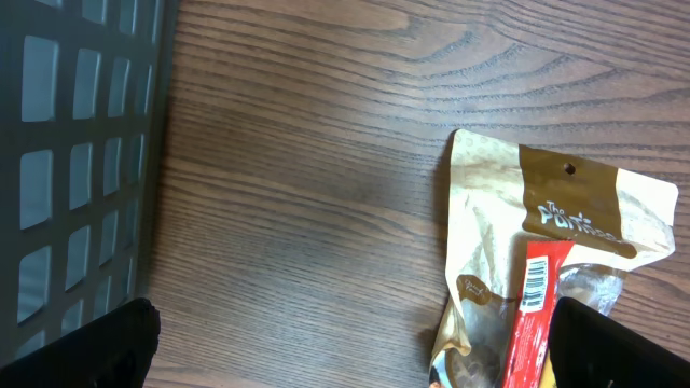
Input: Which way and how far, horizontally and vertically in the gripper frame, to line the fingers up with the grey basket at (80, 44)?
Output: left: 0.097 meters / up: 0.066 meters
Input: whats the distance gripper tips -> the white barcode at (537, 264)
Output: about 0.151 meters
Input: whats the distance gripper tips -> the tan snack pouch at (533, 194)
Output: about 0.170 meters
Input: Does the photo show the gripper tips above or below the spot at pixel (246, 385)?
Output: above
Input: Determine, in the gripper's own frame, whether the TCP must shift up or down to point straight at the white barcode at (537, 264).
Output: down
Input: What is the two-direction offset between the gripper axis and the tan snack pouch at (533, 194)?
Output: right: 0.116 meters / down: 0.022 meters
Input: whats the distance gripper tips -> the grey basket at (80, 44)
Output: about 0.136 meters
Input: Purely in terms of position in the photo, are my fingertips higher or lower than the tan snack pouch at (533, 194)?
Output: lower
